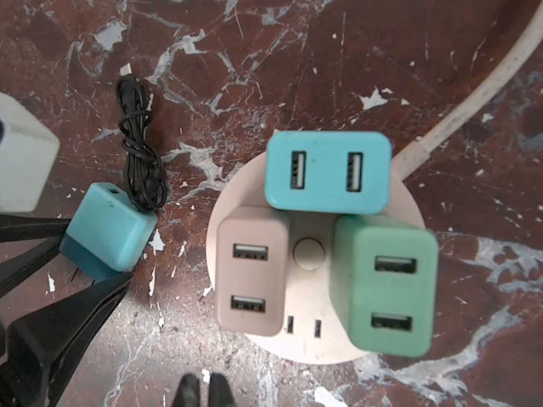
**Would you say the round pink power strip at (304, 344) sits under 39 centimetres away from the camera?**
Yep.

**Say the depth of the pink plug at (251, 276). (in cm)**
Approx. 12.5 centimetres.

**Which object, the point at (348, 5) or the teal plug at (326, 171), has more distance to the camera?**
The point at (348, 5).

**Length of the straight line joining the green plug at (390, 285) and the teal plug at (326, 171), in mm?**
Approx. 41 millimetres.

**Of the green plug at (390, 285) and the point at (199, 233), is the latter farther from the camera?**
Yep.

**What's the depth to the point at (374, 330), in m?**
Approx. 0.125 metres.

